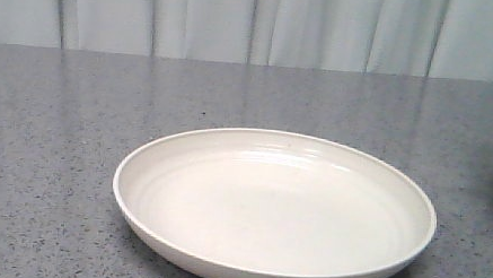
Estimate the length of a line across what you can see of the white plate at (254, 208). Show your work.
Actual size ~ 18.3 cm
Edges: (112, 185), (431, 238)
Apparent size = sqrt((431 - 112)**2 + (238 - 185)**2) = 323 px
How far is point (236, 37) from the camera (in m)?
0.741
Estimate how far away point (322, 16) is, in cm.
72.7
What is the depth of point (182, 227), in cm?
33.8
